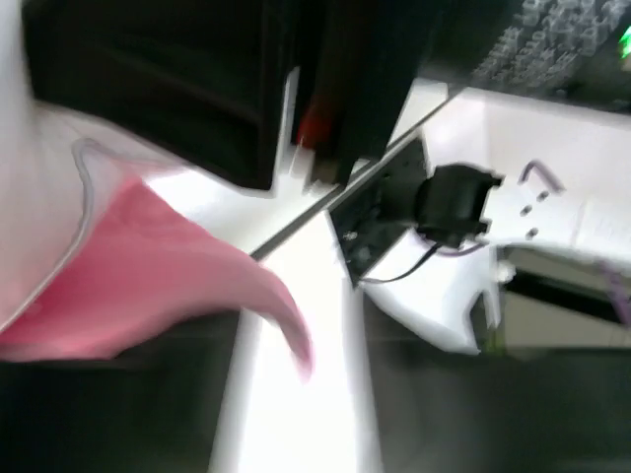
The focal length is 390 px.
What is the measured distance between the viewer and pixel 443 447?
0.167 ft

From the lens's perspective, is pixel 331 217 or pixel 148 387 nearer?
pixel 148 387

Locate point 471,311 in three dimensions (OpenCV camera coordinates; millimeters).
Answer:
(325, 153, 801)

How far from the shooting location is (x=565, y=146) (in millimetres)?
598

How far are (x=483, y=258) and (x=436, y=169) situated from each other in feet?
1.41

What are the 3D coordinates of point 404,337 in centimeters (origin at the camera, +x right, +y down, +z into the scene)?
(2.0, 2.2, 8.5)

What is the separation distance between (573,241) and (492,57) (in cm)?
32.1

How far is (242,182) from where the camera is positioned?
99mm

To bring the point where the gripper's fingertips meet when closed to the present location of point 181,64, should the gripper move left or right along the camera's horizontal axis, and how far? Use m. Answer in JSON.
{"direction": "left", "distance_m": 0.024}

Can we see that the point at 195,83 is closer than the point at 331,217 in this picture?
Yes

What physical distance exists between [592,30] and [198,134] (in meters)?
0.09

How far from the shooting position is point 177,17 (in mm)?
80

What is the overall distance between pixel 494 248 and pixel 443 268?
228mm

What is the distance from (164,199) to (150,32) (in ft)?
0.76

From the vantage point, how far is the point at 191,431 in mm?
77

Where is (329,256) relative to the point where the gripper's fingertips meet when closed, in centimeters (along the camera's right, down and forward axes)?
(2.2, 0.4, 30.5)

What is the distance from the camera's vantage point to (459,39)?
3.13 inches

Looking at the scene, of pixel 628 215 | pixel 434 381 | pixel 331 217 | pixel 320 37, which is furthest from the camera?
pixel 331 217

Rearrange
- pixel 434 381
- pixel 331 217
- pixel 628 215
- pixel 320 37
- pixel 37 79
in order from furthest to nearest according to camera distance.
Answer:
pixel 331 217 > pixel 628 215 > pixel 37 79 > pixel 320 37 > pixel 434 381

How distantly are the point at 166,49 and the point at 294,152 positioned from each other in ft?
0.12

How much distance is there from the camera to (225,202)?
34.5 centimetres

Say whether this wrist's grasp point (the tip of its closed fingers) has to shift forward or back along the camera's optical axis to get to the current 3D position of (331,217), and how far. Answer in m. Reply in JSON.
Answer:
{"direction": "forward", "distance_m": 0.291}

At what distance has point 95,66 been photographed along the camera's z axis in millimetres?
93

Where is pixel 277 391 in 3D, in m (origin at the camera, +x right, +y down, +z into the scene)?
(-0.045, 0.176, 0.441)

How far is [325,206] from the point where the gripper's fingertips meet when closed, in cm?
29.0

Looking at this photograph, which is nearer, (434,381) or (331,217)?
(434,381)

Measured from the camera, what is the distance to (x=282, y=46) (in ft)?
0.24
